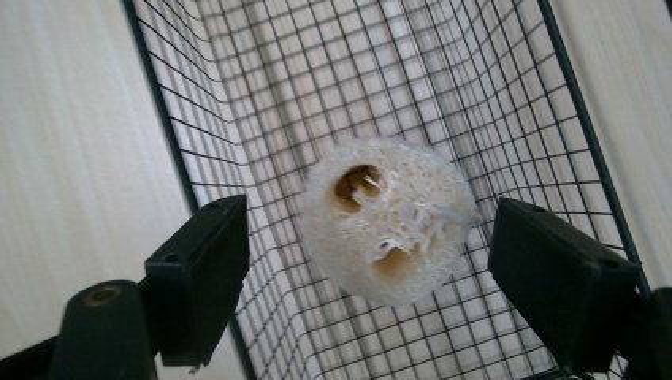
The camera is eight inches above the tabletop.
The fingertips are four inches off the tabletop.
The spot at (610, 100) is zero inches above the tabletop.
